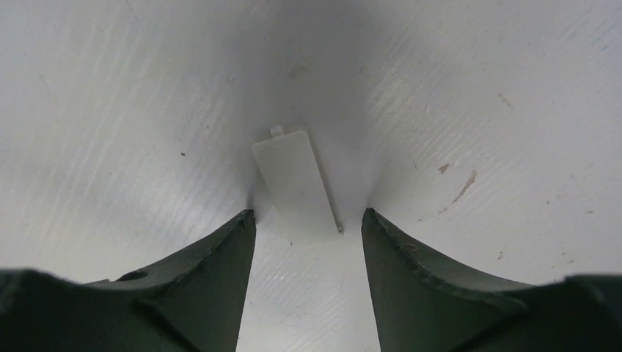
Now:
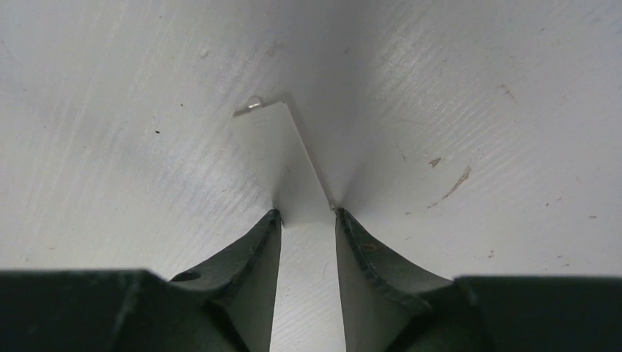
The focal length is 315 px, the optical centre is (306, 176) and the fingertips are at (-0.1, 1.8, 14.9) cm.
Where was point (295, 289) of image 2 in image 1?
[313, 306]
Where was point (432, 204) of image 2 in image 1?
[443, 210]
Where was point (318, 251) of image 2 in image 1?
[335, 265]
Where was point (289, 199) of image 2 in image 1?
[302, 221]
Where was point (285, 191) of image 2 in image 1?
[299, 213]
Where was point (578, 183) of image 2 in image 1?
[573, 180]
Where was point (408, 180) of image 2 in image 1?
[420, 187]
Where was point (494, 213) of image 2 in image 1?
[500, 214]
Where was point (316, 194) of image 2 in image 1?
[326, 216]
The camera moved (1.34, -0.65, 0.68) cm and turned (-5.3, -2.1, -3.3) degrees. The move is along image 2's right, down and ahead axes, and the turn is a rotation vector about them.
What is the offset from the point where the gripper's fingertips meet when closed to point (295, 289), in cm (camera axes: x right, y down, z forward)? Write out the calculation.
Match in image 1: (313, 306)
Lens distortion: small
Corrected for the turn = (313, 306) rotated by (5.3, 2.1, 3.3) degrees = (318, 274)
Disparity in x = 318 - 295 = 23 px
Pixels from centre = 318 - 306 = 12 px
Depth = (focal length * move right - pixels from centre * move ahead) / disparity = (315 * 1.34 - 12 * 0.68) / 23 = (422.1 - 8.16) / 23 = 413.94 / 23 = 18.0 cm
Right of the camera = (x - centre x) * depth / focal length = (295 - 306) * 18.0 / 315 = -0.6 cm
Down from the camera = (y - centre y) * depth / focal length = (289 - 176) * 18.0 / 315 = 6.5 cm
Offset = (right, down, depth) - fingertips = (-0.6, 6.5, 18.0) - (-0.1, 1.8, 14.9) = (-0.5, 4.7, 3.1) cm
Between the fingers? no
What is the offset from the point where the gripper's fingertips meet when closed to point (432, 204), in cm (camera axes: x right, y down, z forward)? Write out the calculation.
Match in image 1: (443, 210)
Lens distortion: small
Corrected for the turn = (443, 210) rotated by (5.3, 2.1, 3.3) degrees = (455, 189)
Disparity in x = 455 - 432 = 23 px
Pixels from centre = 455 - 306 = 149 px
Depth = (focal length * move right - pixels from centre * move ahead) / disparity = (315 * 1.34 - 149 * 0.68) / 23 = (422.1 - 101.32) / 23 = 320.78 / 23 = 13.9 cm
Right of the camera = (x - centre x) * depth / focal length = (432 - 306) * 13.9 / 315 = 5.6 cm
Down from the camera = (y - centre y) * depth / focal length = (204 - 176) * 13.9 / 315 = 1.2 cm
Offset = (right, down, depth) - fingertips = (5.6, 1.2, 13.9) - (-0.1, 1.8, 14.9) = (5.7, -0.6, -1.0) cm
Between the fingers? no
